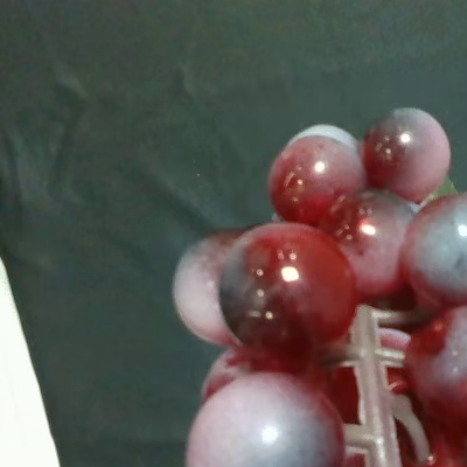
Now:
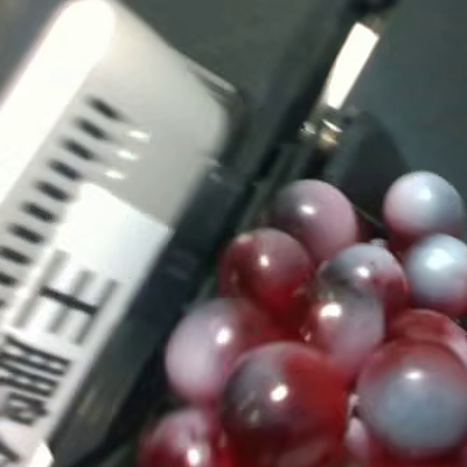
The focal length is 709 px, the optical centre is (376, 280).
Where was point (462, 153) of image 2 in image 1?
out of view
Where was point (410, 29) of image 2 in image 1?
out of view
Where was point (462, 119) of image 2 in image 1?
out of view
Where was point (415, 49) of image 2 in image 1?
out of view
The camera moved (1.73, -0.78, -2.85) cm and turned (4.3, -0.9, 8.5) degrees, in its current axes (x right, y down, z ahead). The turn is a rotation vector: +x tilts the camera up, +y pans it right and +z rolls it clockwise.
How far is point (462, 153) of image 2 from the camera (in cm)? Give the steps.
Match in image 1: out of view, so can't triangulate
Depth by eye ~ 45.2 cm
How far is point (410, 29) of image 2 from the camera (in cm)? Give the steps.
Match in image 1: out of view, so can't triangulate
Depth by eye ~ 46.2 cm
